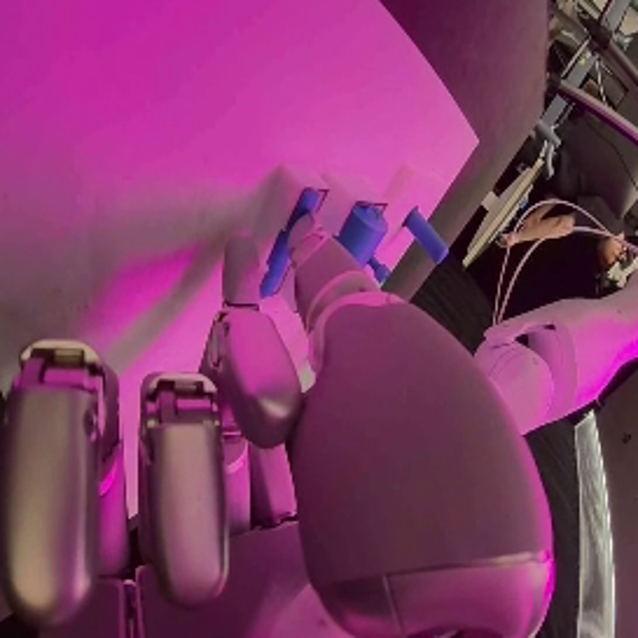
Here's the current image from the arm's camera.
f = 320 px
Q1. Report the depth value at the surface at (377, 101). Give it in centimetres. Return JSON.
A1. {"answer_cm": 14.0}

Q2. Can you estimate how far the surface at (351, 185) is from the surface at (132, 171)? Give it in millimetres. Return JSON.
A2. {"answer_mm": 106}

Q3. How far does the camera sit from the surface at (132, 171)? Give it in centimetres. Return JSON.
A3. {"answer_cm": 7.6}

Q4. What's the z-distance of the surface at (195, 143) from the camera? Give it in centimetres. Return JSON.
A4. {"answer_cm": 8.7}

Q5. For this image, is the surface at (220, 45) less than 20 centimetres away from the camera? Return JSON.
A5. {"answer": true}

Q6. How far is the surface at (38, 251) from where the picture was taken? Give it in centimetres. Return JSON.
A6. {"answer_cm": 6.5}

